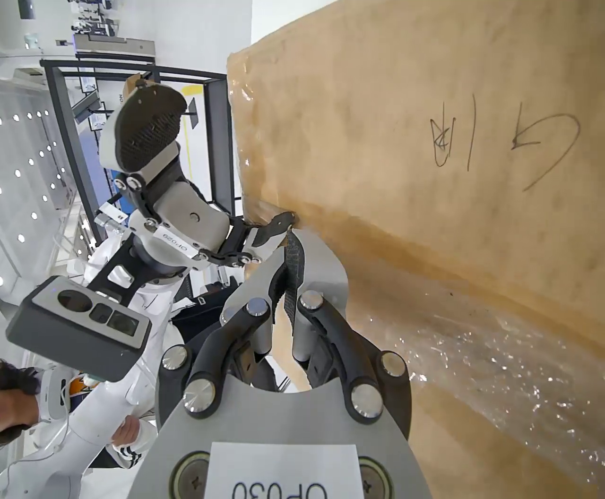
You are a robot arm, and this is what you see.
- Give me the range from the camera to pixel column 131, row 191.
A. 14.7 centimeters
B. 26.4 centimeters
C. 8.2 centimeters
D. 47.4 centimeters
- A
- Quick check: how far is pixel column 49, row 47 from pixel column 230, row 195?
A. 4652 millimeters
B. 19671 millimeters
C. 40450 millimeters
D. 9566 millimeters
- A
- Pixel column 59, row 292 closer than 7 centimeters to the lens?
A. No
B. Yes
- A
